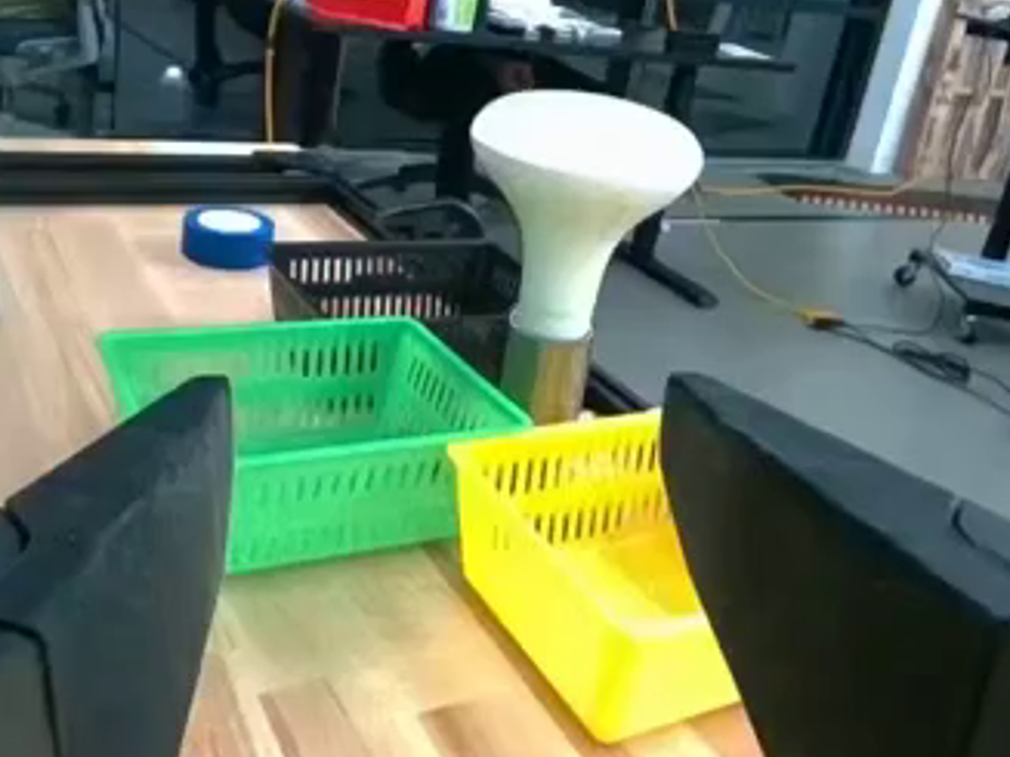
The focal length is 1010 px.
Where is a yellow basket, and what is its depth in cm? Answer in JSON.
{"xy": [557, 560], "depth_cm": 32.6}
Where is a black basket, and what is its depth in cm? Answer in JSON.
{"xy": [433, 282], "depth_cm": 61.8}
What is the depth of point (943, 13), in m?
4.650
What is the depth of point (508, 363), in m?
0.444
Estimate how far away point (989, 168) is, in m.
4.668
